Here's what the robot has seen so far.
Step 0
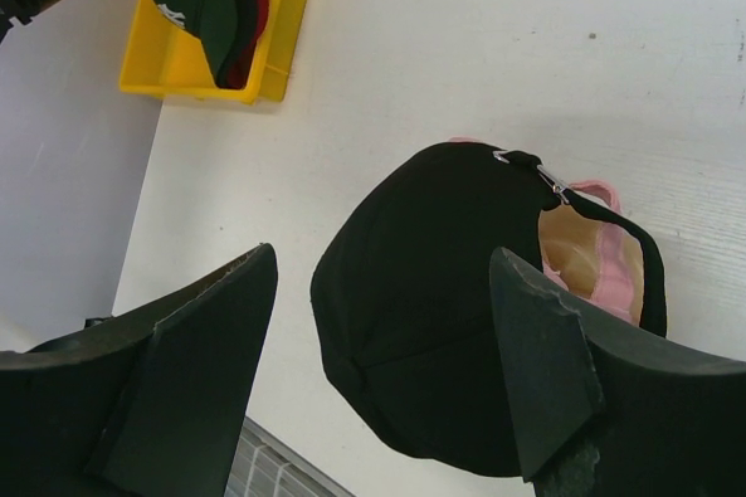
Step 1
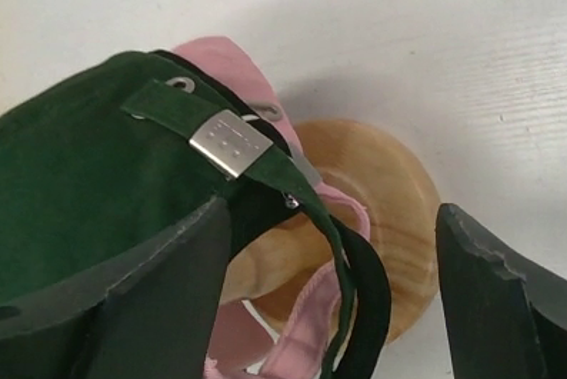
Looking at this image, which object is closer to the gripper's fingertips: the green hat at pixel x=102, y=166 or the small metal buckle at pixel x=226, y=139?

the small metal buckle

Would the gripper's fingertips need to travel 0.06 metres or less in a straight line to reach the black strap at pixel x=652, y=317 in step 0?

no

